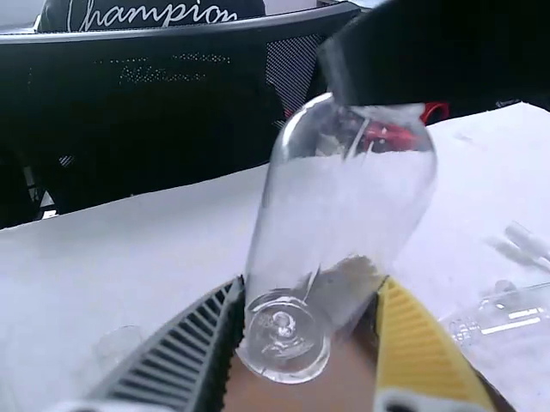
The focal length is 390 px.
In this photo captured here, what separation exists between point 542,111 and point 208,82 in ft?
1.76

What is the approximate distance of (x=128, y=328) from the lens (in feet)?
1.01

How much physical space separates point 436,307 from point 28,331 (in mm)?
324

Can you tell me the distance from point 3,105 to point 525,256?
593mm

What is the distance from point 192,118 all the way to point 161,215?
7.49 inches

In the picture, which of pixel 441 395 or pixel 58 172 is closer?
pixel 441 395

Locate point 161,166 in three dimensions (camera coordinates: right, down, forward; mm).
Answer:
(-175, -62, 596)

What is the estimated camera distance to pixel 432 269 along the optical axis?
0.34m

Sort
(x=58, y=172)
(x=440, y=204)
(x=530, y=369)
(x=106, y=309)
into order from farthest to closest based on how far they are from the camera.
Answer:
(x=58, y=172)
(x=440, y=204)
(x=106, y=309)
(x=530, y=369)

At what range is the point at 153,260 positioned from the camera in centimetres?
37.2

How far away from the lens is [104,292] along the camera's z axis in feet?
1.12

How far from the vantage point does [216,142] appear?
0.60m

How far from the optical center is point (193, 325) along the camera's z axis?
100 mm

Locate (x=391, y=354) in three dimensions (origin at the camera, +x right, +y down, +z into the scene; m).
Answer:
(0.028, 0.036, 0.093)

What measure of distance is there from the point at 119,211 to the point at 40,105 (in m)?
0.18

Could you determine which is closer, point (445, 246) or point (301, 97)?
point (445, 246)

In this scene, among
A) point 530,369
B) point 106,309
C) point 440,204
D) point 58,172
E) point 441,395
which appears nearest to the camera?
point 441,395

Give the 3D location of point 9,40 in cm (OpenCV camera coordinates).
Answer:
(-28.2, -17.6, 40.9)

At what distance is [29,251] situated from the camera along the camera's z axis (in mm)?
393

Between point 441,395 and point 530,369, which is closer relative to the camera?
point 441,395

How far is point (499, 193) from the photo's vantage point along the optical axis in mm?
437

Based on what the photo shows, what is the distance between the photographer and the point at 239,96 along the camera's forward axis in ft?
1.84

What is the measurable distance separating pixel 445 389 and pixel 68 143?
569 millimetres
